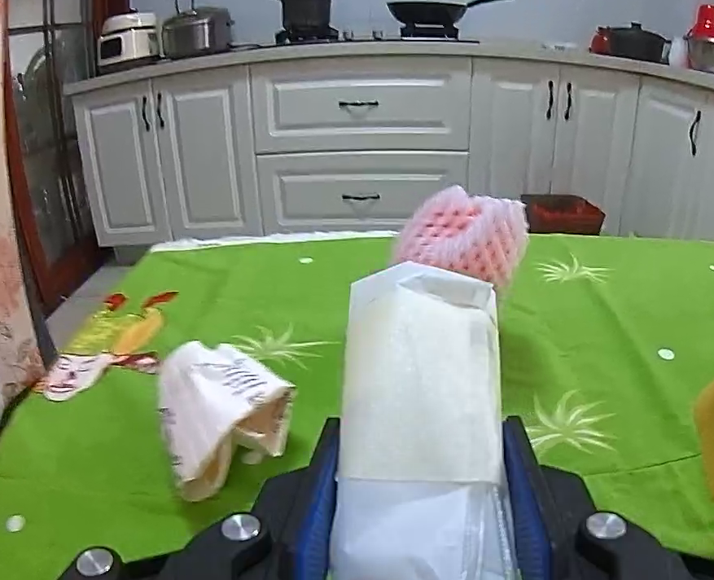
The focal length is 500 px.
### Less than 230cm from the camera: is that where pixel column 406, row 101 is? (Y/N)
Y

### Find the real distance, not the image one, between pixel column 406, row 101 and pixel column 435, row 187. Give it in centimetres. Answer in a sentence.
distance from pixel column 406, row 101 to pixel column 435, row 187 is roughly 31cm

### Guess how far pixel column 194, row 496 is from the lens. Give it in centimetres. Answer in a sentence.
From the viewpoint of this photo, pixel column 194, row 496 is 21cm away.

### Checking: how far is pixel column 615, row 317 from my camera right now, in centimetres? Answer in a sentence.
Relative to the camera, pixel column 615, row 317 sits at a depth of 34cm.

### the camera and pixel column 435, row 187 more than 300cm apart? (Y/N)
N

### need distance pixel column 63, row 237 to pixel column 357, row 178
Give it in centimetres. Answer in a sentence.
The direct distance between pixel column 63, row 237 and pixel column 357, row 178 works out to 134cm.

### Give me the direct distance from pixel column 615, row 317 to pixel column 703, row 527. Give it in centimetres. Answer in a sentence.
Taking depth into account, pixel column 615, row 317 and pixel column 703, row 527 are 19cm apart.

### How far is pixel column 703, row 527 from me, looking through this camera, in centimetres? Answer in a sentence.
The estimated depth of pixel column 703, row 527 from the camera is 17cm.

